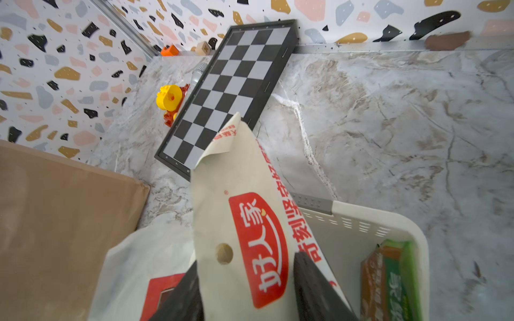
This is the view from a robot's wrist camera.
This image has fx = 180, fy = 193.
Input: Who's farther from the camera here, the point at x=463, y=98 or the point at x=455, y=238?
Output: point at x=463, y=98
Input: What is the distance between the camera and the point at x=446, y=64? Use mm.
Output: 241
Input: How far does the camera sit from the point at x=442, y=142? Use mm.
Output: 213
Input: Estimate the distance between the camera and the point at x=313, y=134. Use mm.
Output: 292
